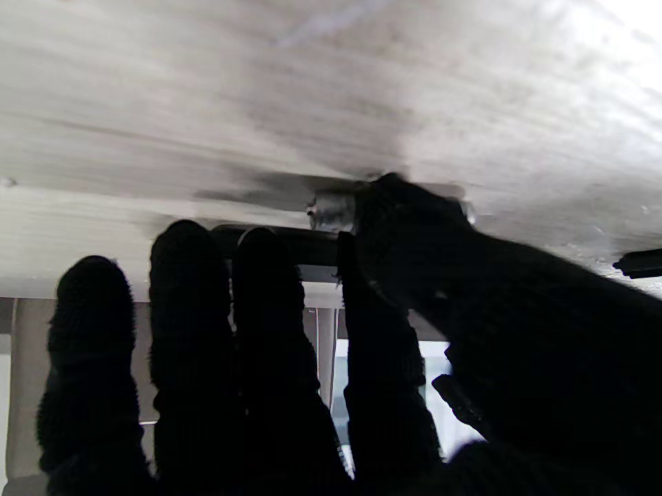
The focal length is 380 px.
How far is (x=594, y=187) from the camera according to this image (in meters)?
0.098

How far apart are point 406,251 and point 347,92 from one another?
0.089ft

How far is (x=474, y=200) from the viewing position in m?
0.106

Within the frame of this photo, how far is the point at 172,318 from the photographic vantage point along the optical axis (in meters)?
0.087

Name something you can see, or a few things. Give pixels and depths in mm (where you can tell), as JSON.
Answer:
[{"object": "silvery battery", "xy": [330, 209], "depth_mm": 93}, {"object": "dark remote", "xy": [288, 243]}]

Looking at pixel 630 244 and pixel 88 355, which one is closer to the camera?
pixel 88 355

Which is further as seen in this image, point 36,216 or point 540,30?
point 36,216

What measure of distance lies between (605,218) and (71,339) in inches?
6.26

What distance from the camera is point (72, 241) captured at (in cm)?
14.7

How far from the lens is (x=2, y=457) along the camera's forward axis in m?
0.372

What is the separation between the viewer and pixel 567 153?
0.264 ft

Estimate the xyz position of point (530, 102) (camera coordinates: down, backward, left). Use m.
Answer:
(-0.023, -0.062, -0.032)

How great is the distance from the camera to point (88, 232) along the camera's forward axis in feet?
0.436

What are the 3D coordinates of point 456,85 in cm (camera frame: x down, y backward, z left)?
(-2.4, -5.7, -1.9)

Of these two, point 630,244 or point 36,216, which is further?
point 630,244

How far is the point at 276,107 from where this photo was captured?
6.1 cm

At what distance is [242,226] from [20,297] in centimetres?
40.4

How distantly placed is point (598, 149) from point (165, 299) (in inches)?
3.91
